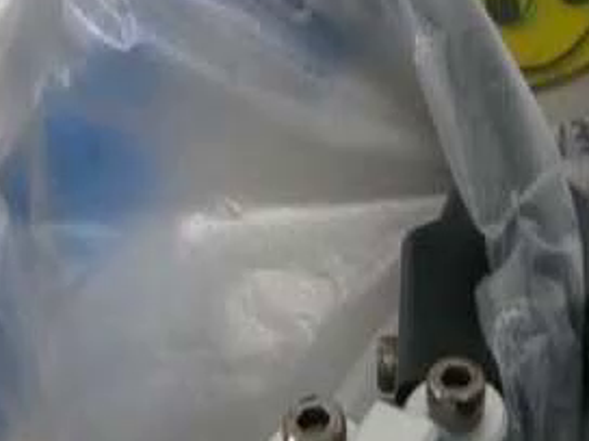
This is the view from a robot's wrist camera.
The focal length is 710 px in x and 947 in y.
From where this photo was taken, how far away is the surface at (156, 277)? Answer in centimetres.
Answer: The camera is 18.5 cm from the surface at (156, 277).
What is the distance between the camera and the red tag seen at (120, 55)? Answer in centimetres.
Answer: I can't spot any red tag.
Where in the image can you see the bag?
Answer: (174, 167)
